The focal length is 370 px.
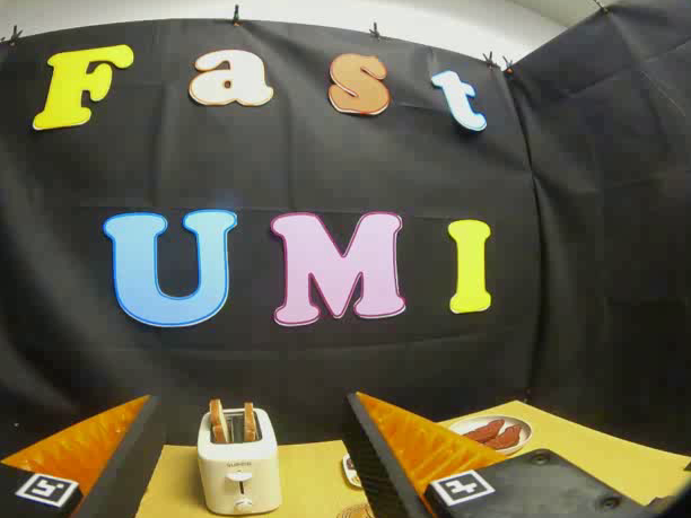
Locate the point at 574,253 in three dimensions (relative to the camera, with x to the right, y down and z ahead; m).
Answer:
(0.799, -0.014, 1.100)

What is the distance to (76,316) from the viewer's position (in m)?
0.646

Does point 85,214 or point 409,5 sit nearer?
point 85,214

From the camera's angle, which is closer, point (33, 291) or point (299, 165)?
point (33, 291)

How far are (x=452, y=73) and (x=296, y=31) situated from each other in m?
0.602

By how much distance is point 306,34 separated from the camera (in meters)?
0.992

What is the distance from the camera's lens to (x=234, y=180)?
82.9cm

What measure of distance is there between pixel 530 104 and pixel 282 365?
1410 mm

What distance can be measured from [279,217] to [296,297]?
219mm

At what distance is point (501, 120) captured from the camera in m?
1.241

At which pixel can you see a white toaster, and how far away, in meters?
(238,473), 0.420 meters

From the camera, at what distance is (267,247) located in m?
0.836

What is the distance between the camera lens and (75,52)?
715mm

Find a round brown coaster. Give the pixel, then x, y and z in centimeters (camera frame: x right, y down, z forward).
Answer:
[359,517], at (5.1, 44.0, 42.4)

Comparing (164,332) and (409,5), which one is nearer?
(164,332)

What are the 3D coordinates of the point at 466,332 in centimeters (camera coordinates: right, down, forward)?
(36.1, 24.1, 102.3)

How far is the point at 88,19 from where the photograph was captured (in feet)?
2.589

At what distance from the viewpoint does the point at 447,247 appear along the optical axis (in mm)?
1030

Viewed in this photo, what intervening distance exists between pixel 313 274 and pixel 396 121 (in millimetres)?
593
